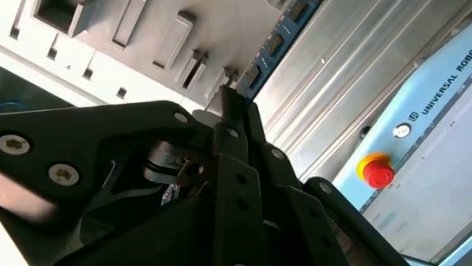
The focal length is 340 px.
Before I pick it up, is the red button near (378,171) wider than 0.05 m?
No
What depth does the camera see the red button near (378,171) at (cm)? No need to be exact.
Roughly 35 cm
